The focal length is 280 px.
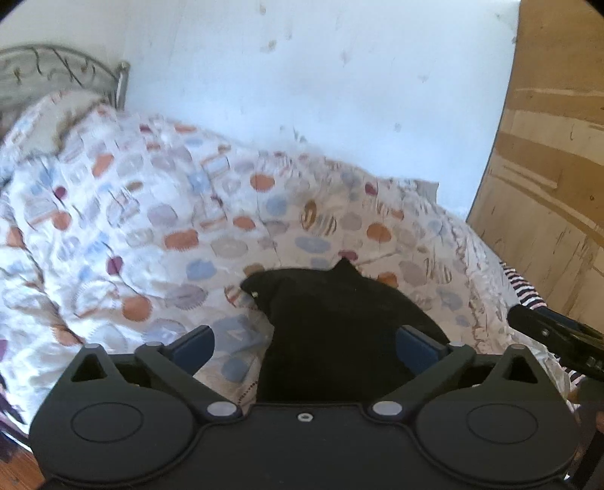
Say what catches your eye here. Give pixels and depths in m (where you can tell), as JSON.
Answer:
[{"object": "small garment", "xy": [339, 332]}, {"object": "bed", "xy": [159, 211], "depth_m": 0.466}]

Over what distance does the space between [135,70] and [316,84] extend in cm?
114.7

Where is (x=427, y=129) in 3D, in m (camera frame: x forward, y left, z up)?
(1.332, -0.674, 0.721)

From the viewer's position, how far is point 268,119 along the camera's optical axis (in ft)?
4.550

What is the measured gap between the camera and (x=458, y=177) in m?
1.436

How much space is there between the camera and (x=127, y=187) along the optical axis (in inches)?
18.35

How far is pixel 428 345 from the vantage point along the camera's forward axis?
10.7cm

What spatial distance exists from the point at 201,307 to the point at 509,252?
134.2cm

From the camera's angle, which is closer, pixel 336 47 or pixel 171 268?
pixel 171 268

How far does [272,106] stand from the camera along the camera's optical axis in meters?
1.349

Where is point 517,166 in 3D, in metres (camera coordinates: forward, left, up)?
(1.078, -1.084, 0.479)

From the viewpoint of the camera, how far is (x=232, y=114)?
54.23 inches

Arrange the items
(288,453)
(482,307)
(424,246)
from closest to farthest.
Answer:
(288,453) → (482,307) → (424,246)

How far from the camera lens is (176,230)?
1.533 feet

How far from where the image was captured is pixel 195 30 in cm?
111.9

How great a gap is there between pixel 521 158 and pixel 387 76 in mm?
820

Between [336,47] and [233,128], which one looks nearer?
[336,47]

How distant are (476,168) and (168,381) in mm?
1793
